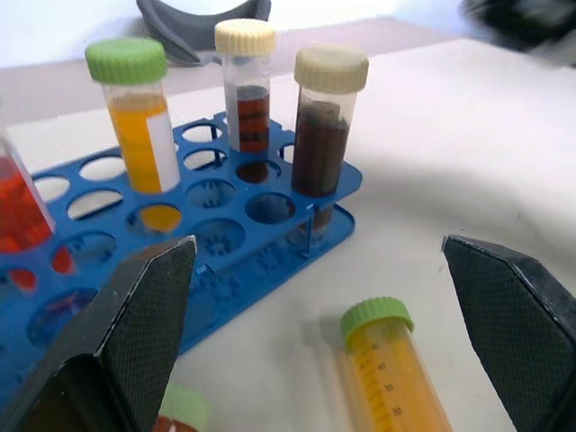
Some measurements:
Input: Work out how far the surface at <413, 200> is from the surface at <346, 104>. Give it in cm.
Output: It comes to 12.5cm.
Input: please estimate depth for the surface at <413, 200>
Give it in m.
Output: It's roughly 0.273m from the lens.
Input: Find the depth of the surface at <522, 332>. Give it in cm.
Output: Looks like 6.8cm.
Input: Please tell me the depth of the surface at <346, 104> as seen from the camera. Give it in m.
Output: Depth: 0.176m.
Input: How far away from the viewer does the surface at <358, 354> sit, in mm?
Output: Maybe 160mm.
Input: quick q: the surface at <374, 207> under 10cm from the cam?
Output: no
